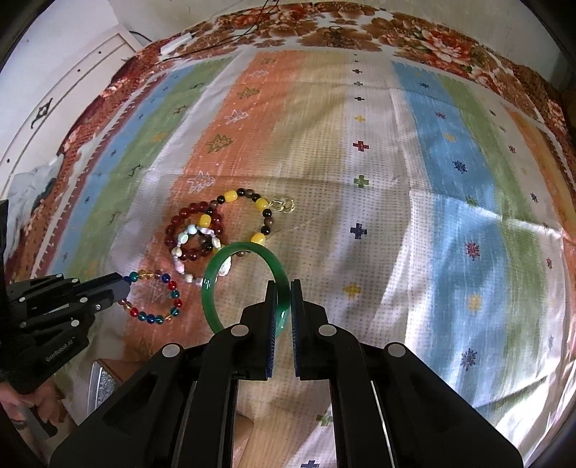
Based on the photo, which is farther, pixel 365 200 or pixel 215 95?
pixel 215 95

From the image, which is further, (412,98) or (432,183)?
(412,98)

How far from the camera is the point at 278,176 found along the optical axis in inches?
9.59

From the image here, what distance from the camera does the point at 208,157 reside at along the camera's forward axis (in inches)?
10.83

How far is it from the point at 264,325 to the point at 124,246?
25.3 cm

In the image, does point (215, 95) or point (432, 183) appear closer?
point (432, 183)

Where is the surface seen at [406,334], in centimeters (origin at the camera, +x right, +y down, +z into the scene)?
(10.4, 8.6, 15.9)

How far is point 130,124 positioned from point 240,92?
11.01 inches

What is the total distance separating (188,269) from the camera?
0.215 meters

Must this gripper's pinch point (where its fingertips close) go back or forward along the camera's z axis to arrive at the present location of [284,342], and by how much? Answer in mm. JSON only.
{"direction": "forward", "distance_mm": 46}

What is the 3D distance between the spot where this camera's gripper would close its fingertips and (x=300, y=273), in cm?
7.0

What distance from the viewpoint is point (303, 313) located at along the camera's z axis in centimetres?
9.0

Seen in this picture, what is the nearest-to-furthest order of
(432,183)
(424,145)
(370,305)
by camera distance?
(370,305) → (432,183) → (424,145)

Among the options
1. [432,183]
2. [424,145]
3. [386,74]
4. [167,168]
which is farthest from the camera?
[386,74]

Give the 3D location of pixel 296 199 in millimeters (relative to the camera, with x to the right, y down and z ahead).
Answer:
(10, -38, 228)

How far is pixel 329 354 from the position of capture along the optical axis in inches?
2.78

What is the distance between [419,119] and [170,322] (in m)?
0.421

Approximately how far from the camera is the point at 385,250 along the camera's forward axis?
19.2cm

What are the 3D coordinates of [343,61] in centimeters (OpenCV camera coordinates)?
(12.1, -37.1, 35.1)

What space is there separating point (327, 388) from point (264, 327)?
12.1 cm

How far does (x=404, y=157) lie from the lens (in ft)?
0.757

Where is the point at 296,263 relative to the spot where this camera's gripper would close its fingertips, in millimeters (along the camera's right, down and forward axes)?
(7, -11, 73)

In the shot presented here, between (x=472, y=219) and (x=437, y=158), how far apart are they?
0.090m

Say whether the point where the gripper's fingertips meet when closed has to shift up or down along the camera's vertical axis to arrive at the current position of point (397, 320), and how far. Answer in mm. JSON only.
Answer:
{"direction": "down", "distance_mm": 37}

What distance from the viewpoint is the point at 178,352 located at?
64 millimetres

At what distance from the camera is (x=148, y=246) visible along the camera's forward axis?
0.753 ft

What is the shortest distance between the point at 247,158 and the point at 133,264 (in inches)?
7.70
